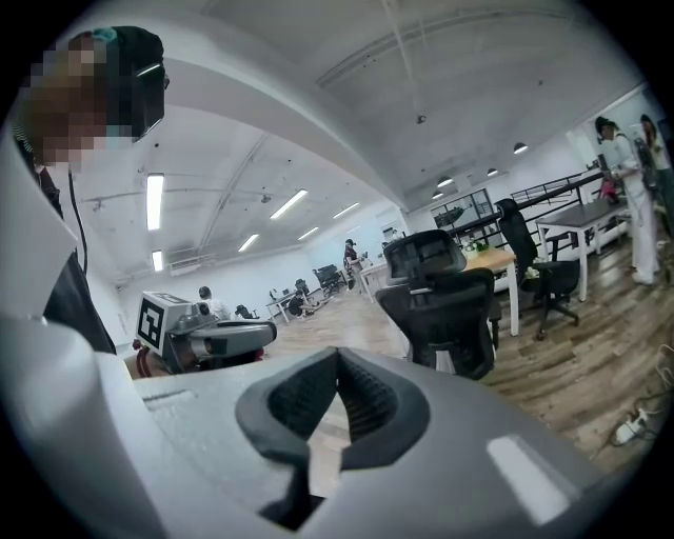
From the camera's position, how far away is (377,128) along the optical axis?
2747 mm

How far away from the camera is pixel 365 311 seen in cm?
335.6

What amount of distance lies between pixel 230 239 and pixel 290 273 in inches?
106.96

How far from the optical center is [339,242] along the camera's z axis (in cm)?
635.0

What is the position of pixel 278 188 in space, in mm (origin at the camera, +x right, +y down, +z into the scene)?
(-1638, -2151, 3919)

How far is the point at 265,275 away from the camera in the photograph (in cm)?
603.6

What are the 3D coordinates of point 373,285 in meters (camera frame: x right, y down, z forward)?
(0.986, 0.516, 4.432)

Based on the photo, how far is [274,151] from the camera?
8.410ft

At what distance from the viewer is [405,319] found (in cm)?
73.8

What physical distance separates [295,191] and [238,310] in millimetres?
4503

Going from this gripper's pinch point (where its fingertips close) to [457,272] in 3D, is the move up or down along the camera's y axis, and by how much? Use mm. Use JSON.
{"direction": "up", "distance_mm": 37}

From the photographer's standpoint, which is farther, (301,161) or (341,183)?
(341,183)

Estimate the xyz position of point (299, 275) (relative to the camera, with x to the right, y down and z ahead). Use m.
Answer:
(-1.692, 0.329, 6.755)

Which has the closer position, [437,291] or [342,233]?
[437,291]

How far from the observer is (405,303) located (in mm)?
681

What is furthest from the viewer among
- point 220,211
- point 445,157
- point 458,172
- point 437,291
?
point 458,172

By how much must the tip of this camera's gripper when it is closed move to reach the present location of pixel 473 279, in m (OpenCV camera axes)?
(0.483, -0.011, 0.355)

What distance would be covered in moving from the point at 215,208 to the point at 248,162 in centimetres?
153.4

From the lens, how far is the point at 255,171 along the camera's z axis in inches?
111.98

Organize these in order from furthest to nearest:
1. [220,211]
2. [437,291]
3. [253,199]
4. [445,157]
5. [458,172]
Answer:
1. [458,172]
2. [445,157]
3. [253,199]
4. [220,211]
5. [437,291]

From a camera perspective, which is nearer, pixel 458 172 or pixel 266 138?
pixel 266 138

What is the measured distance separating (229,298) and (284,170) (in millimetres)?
4626

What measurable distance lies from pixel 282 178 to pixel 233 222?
2.184m

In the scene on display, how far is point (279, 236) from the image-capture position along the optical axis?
6167mm

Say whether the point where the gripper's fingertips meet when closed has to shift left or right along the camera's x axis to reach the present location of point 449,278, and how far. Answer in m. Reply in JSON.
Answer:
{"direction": "right", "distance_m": 0.403}

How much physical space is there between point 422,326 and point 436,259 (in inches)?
14.35

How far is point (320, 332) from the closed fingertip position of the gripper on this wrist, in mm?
3362
